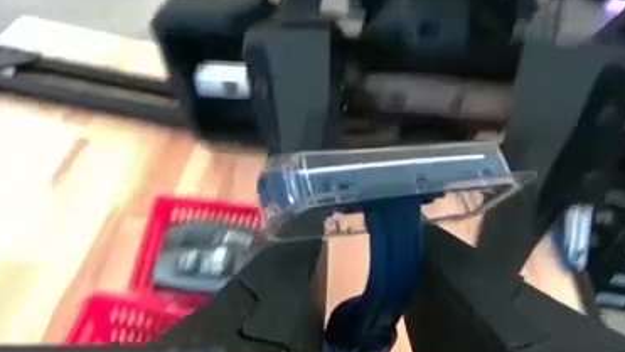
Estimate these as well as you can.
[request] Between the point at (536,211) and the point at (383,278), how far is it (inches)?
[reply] 2.5
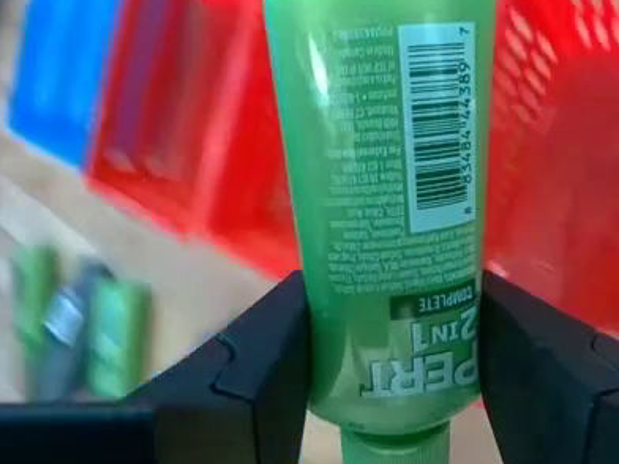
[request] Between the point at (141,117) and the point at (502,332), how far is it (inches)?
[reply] 12.0
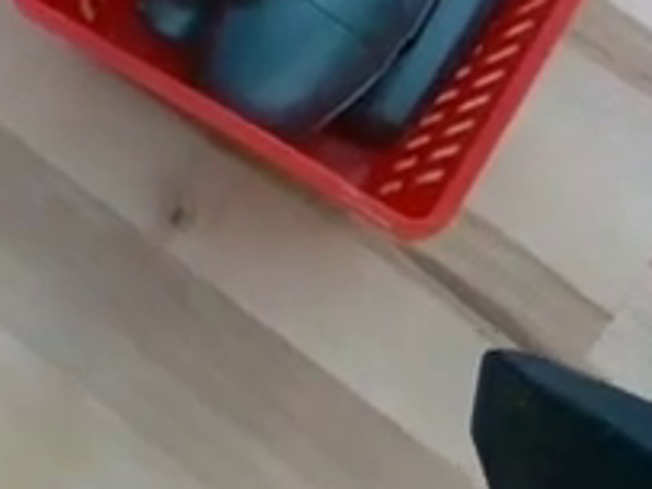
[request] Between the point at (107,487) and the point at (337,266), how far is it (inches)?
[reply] 3.4
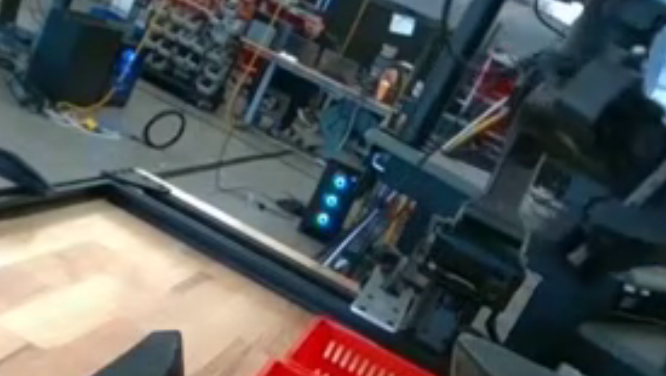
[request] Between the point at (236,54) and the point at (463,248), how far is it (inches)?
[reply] 158.5
